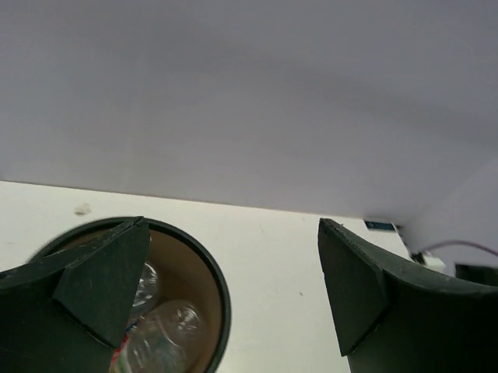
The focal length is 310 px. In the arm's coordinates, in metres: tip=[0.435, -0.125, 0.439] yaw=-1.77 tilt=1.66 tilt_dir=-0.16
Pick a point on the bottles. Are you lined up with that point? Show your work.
Bottles: at (165, 336)
Going straight down, the gripper lands at: (153, 357)
Offset right in the picture ~ 0.008 m
Offset up in the picture ~ 0.020 m
Picture right, in the arm's axes = (cos(yaw), sin(yaw)) = (cos(-1.77), sin(-1.77)) = (-0.198, -0.980)
Picture up, in the arm's axes = (-sin(yaw), cos(yaw)) = (0.980, -0.198)
Move = offset right * picture right + offset up * picture up = 0.008 * (-0.198, -0.980) + 0.020 * (0.980, -0.198) = (0.018, -0.012) m
New position = tip + move = (0.435, -0.125) + (0.018, -0.012) = (0.453, -0.137) m
Length of the move = sqrt(0.018**2 + (-0.012)**2) = 0.022 m
Lined up (within 0.02 m)? 0.022 >= 0.02, so no
